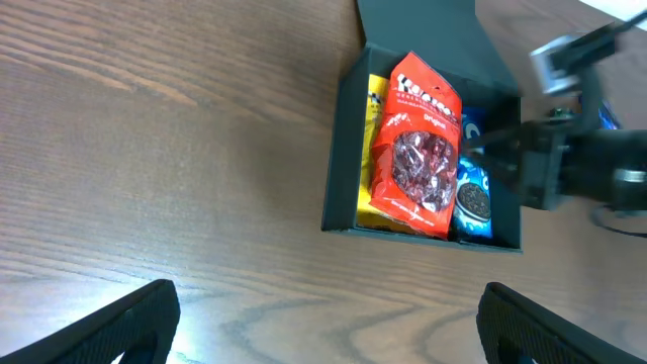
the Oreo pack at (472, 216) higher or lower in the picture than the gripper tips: Higher.
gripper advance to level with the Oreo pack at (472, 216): 0.238 m.
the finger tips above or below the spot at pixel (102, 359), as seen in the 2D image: Above.
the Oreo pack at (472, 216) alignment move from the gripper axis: Right 0.162 m; down 0.122 m.
